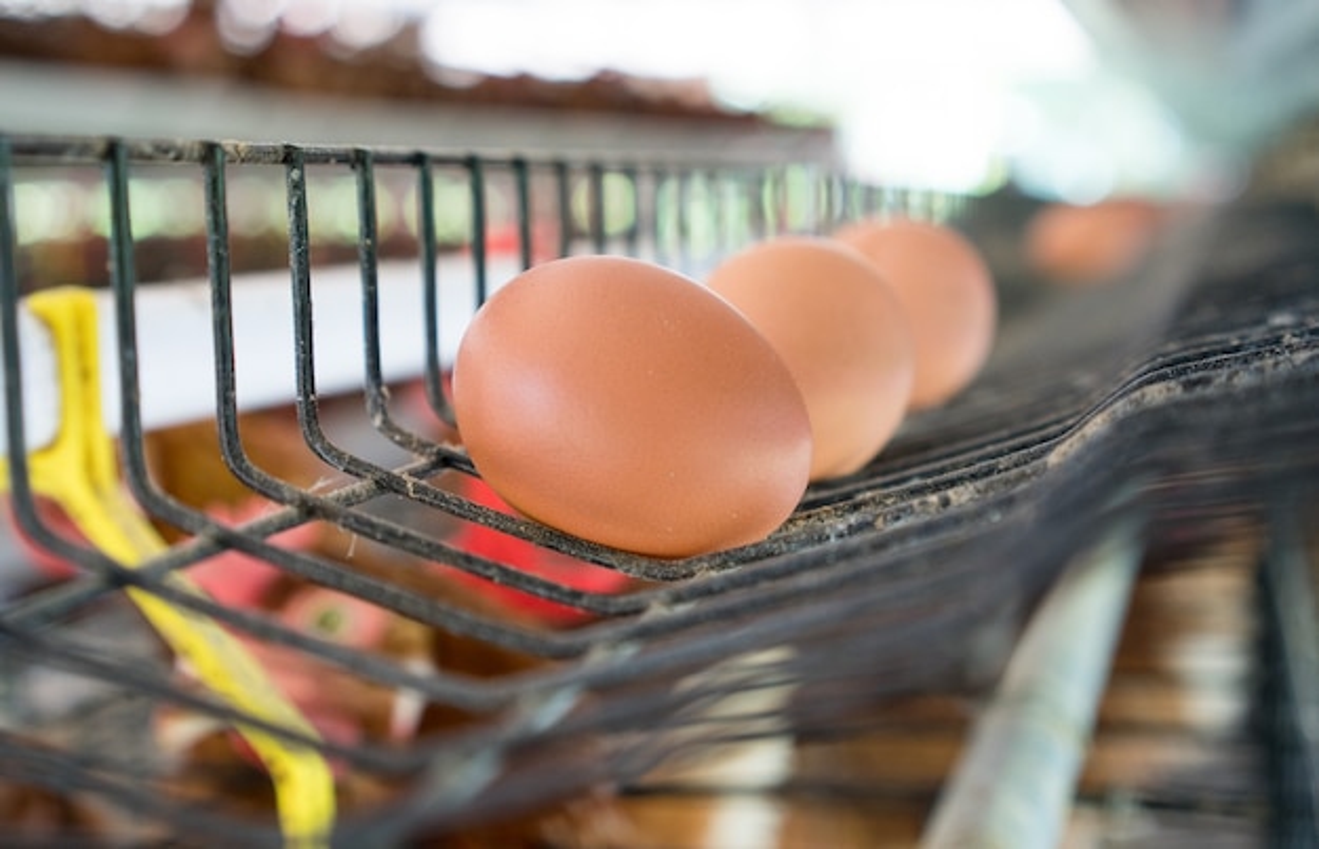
A gripper closing on the brown egg located at (631, 409) needs an opening of about 4.3 cm.
In the real world, the longest dimension of the vertical wire divider located at (306, 314) is about 4.6 cm.
The vertical wire divider located at (306, 314) is at a depth of 30.0 cm.
